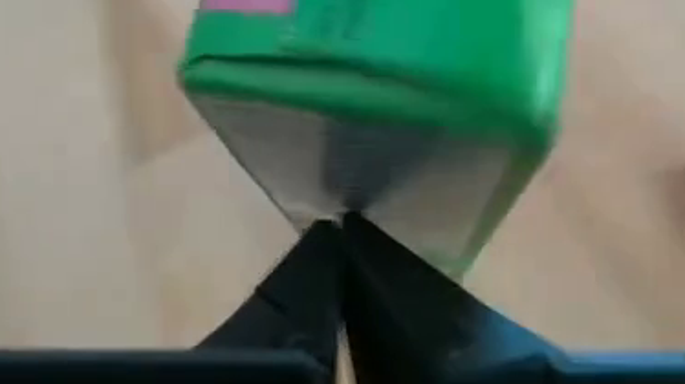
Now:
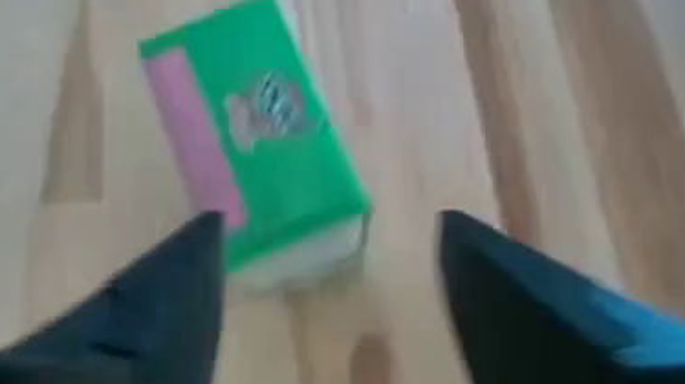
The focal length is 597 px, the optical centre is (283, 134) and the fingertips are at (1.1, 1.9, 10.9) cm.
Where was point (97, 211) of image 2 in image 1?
[195, 152]
